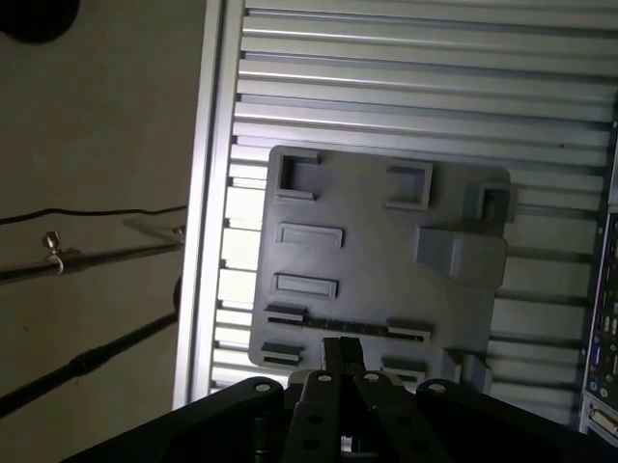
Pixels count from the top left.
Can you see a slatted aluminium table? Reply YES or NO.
YES.
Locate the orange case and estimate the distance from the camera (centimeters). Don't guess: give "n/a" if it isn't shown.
n/a
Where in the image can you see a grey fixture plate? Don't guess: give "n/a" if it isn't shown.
column 377, row 279
